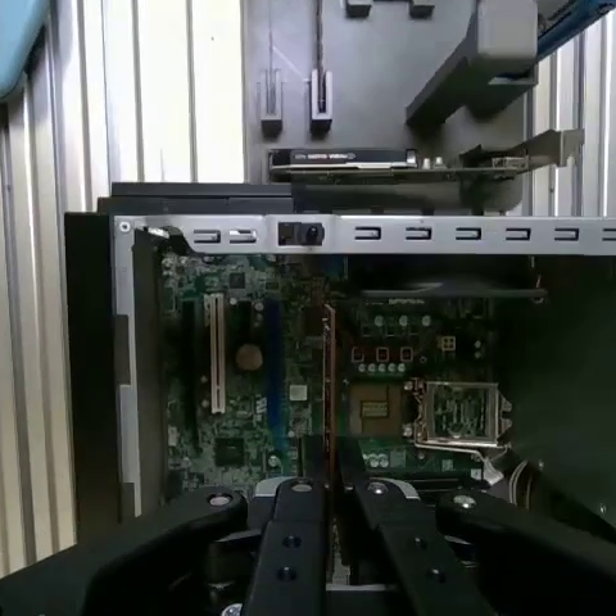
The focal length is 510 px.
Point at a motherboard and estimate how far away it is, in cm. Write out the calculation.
Position in the image: (281, 353)
Edges: (167, 375), (491, 364)
Apparent size = sqrt((491 - 167)**2 + (375 - 364)**2) = 324 px
Actual size ~ 24.6 cm
Depth = focal length * actual size / apparent size = 510 * 24.6 / 324 = 38.7 cm
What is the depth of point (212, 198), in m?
0.238
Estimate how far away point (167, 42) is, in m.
0.367
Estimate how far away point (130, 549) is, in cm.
9.0
